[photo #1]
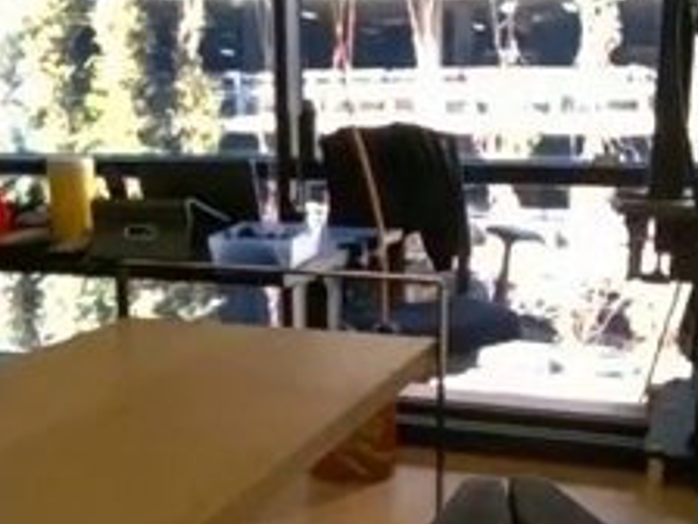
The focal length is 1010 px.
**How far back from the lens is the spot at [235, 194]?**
2.27 metres

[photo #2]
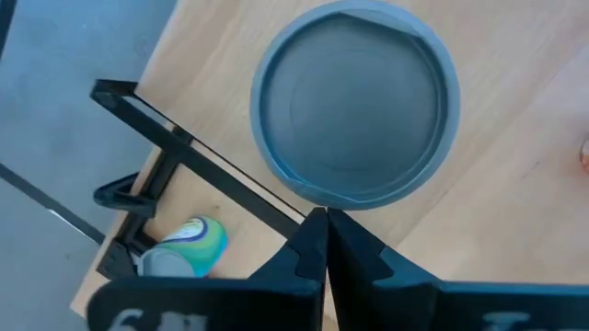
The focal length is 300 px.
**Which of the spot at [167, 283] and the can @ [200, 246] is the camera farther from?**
the can @ [200, 246]

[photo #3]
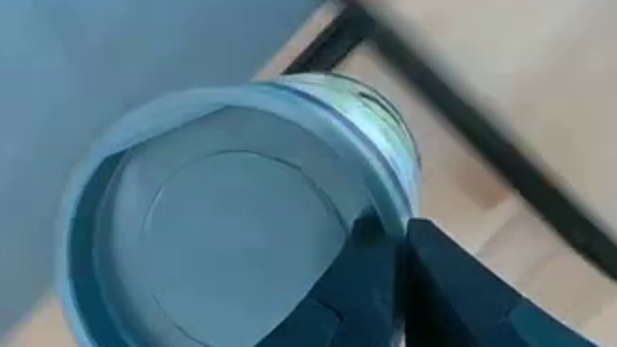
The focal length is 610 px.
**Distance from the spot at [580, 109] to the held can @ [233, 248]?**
0.19 metres

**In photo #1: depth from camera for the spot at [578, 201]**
3.04 metres

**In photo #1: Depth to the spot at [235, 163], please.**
2.33 metres

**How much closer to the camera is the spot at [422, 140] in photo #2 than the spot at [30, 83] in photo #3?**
1.38 metres

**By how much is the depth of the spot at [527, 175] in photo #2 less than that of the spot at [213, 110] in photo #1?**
3.00 metres

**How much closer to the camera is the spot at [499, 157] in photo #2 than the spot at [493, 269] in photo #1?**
2.83 metres

